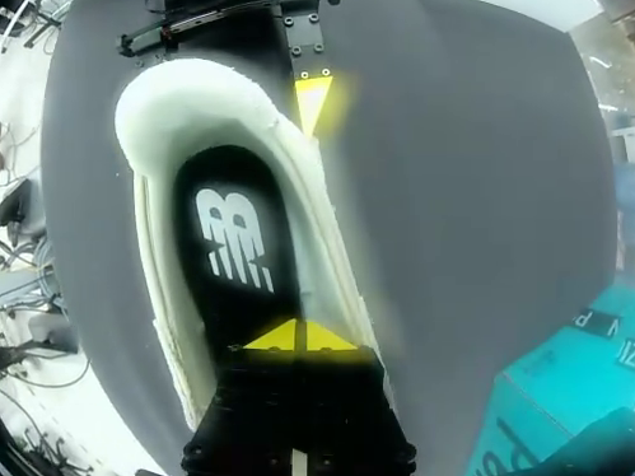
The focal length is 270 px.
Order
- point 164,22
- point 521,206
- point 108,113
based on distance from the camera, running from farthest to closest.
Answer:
1. point 521,206
2. point 108,113
3. point 164,22

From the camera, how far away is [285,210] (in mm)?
126

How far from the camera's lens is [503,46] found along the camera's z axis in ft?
0.542

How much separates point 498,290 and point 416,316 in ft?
0.272

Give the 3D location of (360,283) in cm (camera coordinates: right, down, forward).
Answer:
(3.0, 3.1, 18.2)

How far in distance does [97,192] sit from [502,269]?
34.2 cm

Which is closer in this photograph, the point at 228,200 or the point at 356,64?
the point at 228,200

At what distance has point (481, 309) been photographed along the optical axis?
19.3 cm

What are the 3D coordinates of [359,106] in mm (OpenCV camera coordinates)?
(30, -90, 167)

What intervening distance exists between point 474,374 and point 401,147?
219 millimetres

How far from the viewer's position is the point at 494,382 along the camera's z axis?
20.6cm

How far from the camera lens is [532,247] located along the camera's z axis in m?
0.191

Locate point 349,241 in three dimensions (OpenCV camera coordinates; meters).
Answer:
(0.021, 0.002, 0.178)

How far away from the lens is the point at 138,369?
0.180 metres

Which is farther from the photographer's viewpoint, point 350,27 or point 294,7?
point 350,27

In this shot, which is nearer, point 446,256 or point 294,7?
point 294,7

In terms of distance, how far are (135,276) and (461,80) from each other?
11.89 inches

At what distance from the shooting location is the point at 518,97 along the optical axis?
0.567 feet

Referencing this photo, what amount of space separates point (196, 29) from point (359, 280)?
208 millimetres

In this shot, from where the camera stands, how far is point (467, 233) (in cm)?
18.4

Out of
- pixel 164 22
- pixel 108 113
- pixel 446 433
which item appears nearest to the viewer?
pixel 164 22

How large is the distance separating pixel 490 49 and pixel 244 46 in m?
0.221

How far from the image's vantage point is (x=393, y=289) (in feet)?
0.605
